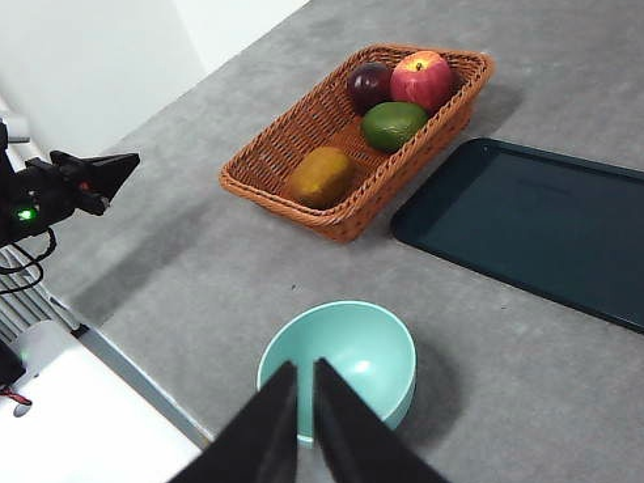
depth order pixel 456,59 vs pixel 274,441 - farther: pixel 456,59
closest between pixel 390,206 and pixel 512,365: pixel 512,365
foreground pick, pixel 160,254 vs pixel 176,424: pixel 176,424
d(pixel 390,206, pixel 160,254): 27.1 centimeters
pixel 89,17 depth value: 144.2 centimeters
